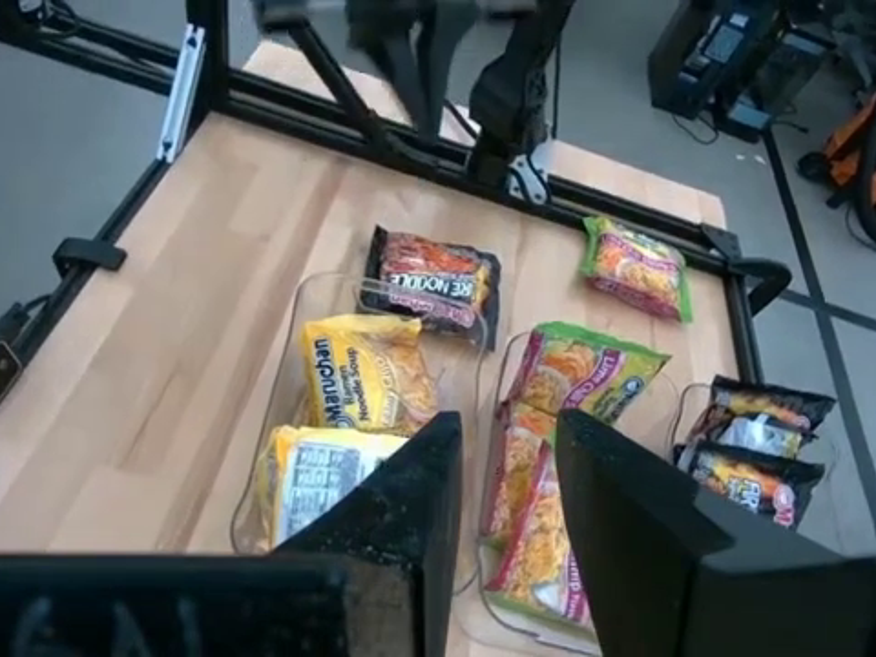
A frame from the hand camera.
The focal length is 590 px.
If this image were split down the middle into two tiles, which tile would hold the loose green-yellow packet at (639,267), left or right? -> right
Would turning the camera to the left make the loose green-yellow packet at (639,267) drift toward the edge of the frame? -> yes
